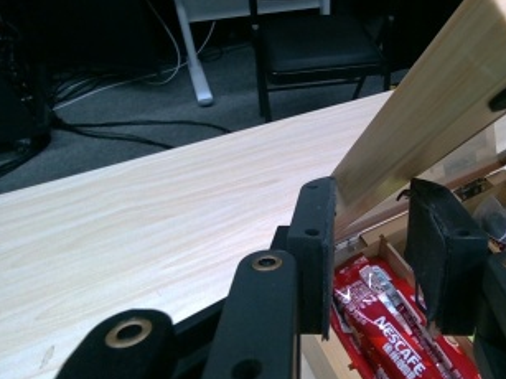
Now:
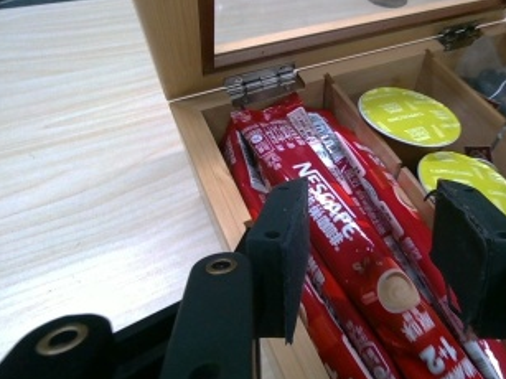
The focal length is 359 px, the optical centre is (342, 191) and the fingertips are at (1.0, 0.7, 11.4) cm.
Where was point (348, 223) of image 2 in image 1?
[417, 364]
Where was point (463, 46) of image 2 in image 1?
[475, 195]
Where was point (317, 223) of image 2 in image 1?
[396, 364]
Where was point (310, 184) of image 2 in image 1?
[387, 335]
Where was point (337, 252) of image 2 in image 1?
out of view
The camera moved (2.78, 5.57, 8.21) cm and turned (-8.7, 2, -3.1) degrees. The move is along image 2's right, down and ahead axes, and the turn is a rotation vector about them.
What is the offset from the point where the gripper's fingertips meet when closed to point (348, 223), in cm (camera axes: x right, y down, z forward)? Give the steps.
Same point in image 1: (417, 364)
Lens distortion: small
With the camera's turn undone = (417, 364) rotated by (8.7, -2, 3.1) degrees = (393, 303)
Disparity in y = 303 - 223 = 80 px
Pixels from centre = 303 - 191 = 112 px
Depth = (focal length * move down - pixels from centre * move ahead) / disparity = (359 * 5.57 - 112 * 8.21) / 80 = (1999.63 - 919.52) / 80 = 1080.11 / 80 = 13.5 cm
Right of the camera = (x - centre x) * depth / focal length = (348 - 342) * 13.5 / 359 = 0.2 cm
Down from the camera = (y - centre y) * depth / focal length = (223 - 191) * 13.5 / 359 = 1.2 cm
Offset = (right, down, depth) - fingertips = (0.2, 1.2, 13.5) - (1.0, 0.7, 11.4) = (-0.8, 0.5, 2.1) cm
Between the fingers? no
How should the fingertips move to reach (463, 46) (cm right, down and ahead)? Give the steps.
Same point in image 1: (475, 195)
Lens distortion: small
With the camera's turn undone = (475, 195) rotated by (8.7, -2, 3.1) degrees = (463, 147)
Disparity in y = 147 - 46 = 101 px
Pixels from centre = 147 - 191 = -44 px
Depth = (focal length * move down - pixels from centre * move ahead) / disparity = (359 * 5.57 - (-44) * 8.21) / 101 = (1999.63 - (-361.24)) / 101 = 2360.87 / 101 = 23.4 cm
Right of the camera = (x - centre x) * depth / focal length = (463 - 342) * 23.4 / 359 = 7.9 cm
Down from the camera = (y - centre y) * depth / focal length = (46 - 191) * 23.4 / 359 = -9.5 cm
Offset = (right, down, depth) - fingertips = (7.9, -9.5, 23.4) - (1.0, 0.7, 11.4) = (6.9, -10.2, 12.0) cm
Between the fingers? no
